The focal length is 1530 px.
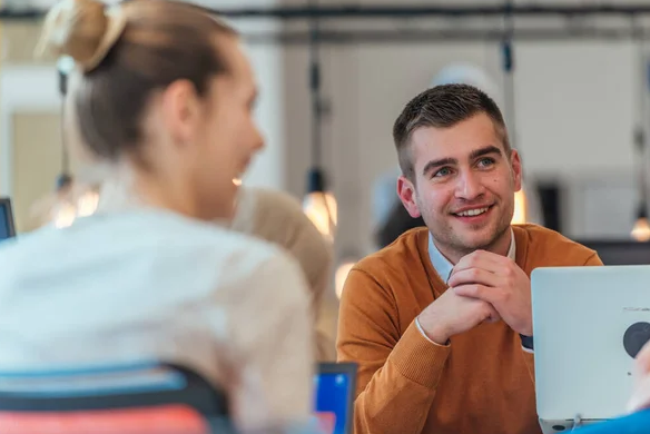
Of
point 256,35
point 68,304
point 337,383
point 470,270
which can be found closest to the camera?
point 68,304

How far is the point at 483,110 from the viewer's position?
10.8 ft

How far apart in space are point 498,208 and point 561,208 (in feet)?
31.3

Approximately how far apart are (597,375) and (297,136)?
10423 mm

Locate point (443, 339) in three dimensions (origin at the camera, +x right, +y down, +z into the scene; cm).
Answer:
(23, 23, 290)

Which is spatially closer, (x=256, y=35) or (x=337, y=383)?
(x=337, y=383)

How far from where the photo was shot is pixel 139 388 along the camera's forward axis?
1427 millimetres

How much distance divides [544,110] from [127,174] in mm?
11322

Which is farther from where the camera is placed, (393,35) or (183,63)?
(393,35)

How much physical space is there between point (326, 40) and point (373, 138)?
99cm

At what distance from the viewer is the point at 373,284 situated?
3246 mm

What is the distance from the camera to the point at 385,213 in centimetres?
842

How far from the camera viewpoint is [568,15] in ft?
30.9

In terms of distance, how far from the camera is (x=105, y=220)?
5.54 feet

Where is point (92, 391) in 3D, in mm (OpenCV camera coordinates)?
(-218, 164, 1435)

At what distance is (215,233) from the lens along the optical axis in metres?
1.64

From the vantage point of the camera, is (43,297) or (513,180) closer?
(43,297)

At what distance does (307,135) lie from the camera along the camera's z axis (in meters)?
13.0

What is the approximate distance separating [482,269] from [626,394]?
17.7 inches

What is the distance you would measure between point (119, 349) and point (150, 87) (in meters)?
0.38

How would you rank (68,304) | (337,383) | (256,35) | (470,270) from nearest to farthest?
(68,304), (337,383), (470,270), (256,35)

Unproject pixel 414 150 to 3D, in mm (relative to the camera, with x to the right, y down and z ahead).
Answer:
(197, -145, 3358)

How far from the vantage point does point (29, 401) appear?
1.45 m
